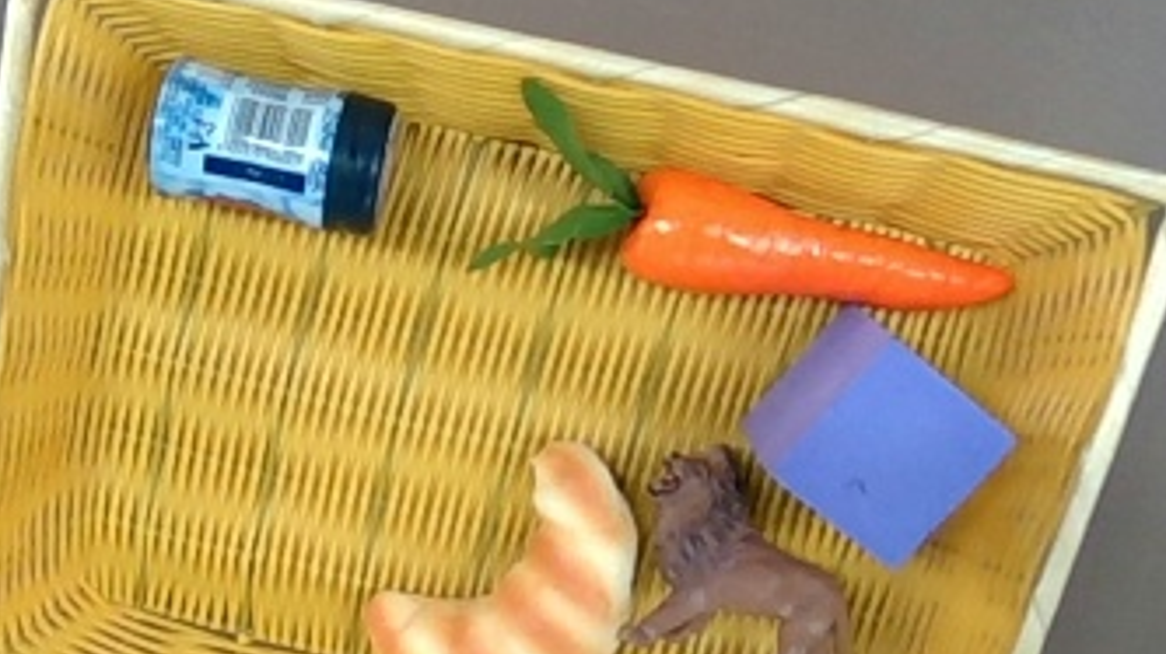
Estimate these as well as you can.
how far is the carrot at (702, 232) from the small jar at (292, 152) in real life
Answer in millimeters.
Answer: Approx. 141 mm
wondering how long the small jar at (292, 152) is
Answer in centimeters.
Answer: Approx. 8 cm
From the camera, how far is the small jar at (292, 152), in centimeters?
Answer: Approx. 45 cm
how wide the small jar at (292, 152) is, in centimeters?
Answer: Approx. 4 cm
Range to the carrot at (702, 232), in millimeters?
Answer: Approx. 464 mm
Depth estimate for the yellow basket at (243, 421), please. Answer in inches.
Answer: Approx. 21 in
